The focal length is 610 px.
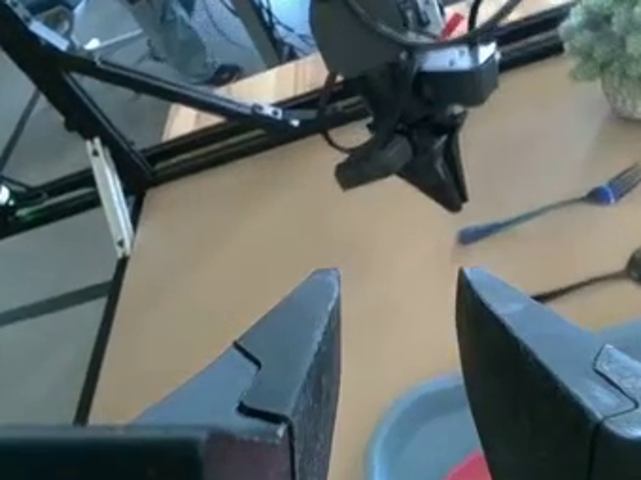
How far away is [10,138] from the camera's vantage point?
138.56 inches

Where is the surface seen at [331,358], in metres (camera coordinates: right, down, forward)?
(0.002, 0.017, 0.089)

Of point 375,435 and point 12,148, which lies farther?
point 12,148

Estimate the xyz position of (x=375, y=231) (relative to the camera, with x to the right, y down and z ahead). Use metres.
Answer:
(0.060, -0.010, 0.670)

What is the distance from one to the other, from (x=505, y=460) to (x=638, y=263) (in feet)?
1.625

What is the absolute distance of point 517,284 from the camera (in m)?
0.558

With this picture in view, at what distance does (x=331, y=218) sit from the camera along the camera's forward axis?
709 mm

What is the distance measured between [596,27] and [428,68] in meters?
0.239

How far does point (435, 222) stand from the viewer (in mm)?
643

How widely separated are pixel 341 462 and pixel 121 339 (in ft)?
1.054

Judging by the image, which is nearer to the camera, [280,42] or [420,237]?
[420,237]

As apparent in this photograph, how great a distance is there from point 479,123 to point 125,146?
1.540ft

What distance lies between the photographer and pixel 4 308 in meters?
2.513

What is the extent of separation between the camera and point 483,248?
0.597m

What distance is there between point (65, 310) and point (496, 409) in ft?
8.136

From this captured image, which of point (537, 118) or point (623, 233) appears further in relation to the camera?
point (537, 118)

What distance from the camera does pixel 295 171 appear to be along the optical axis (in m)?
0.792

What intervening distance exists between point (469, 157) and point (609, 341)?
0.279 metres

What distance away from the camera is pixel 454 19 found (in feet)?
2.641

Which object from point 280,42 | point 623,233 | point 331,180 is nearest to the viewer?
point 623,233

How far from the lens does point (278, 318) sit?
0.085 metres

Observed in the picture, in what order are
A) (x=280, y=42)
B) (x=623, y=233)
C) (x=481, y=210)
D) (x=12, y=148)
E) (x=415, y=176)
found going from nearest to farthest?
(x=415, y=176), (x=623, y=233), (x=481, y=210), (x=280, y=42), (x=12, y=148)

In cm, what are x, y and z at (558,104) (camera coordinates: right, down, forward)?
(27.2, -15.4, 68.1)
